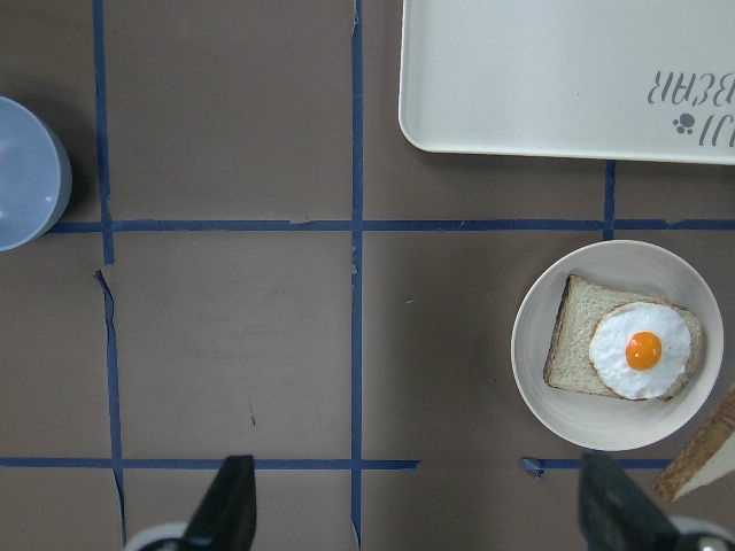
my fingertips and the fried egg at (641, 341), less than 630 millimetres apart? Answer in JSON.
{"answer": true}
